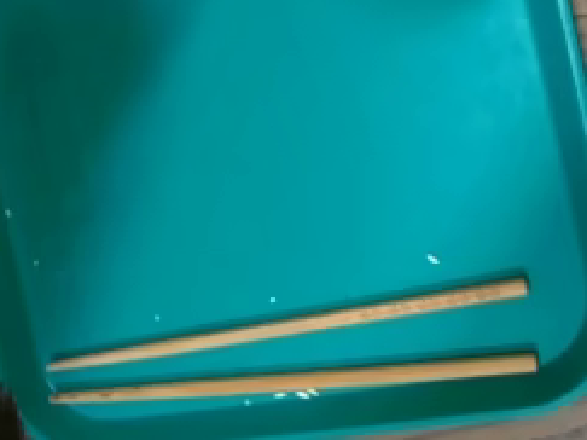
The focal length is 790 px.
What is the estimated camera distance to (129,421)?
0.403 metres

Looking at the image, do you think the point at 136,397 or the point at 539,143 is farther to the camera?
the point at 136,397

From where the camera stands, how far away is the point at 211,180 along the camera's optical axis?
1.199 feet

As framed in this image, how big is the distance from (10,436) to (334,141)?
25.0 centimetres

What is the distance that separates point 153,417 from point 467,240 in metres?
0.179

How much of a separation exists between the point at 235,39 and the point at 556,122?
0.145 m

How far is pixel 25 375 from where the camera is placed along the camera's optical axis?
0.417 metres

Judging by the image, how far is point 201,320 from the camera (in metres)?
0.381

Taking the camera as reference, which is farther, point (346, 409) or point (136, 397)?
point (136, 397)

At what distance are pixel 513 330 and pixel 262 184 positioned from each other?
4.96 inches

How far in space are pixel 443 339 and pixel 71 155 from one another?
7.78 inches

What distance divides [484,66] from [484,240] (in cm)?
7.2

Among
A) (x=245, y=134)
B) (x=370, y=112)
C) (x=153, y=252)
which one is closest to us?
(x=370, y=112)

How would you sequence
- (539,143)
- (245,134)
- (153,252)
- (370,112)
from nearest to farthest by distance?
(539,143)
(370,112)
(245,134)
(153,252)

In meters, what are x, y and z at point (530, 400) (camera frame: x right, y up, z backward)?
(0.095, -0.072, -0.312)

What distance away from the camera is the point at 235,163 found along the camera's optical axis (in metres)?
0.359

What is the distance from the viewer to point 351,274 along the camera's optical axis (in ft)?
1.138

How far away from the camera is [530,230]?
0.312 m

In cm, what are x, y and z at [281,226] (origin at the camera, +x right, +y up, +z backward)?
(-0.4, -0.2, -35.6)

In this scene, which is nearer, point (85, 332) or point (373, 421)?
point (373, 421)

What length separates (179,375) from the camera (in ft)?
1.278

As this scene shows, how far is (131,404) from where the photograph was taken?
40.3 centimetres

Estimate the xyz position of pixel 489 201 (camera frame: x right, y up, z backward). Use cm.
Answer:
(8.1, 0.7, -31.7)
